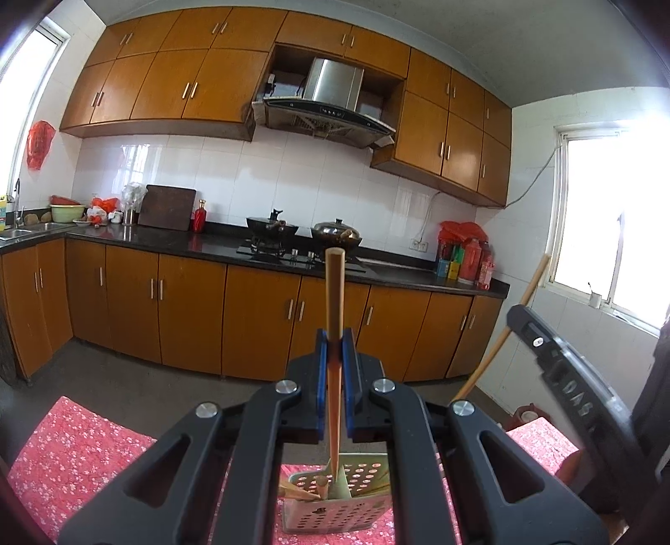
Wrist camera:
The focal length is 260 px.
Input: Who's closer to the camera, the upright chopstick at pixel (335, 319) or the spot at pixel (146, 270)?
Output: upright chopstick at pixel (335, 319)
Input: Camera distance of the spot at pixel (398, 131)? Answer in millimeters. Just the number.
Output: 1409
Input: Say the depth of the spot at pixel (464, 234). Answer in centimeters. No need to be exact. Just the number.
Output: 184
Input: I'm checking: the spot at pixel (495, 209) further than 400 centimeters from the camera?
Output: nope
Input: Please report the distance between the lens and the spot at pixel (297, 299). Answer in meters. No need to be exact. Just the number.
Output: 1.30
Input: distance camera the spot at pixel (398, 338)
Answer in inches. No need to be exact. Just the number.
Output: 59
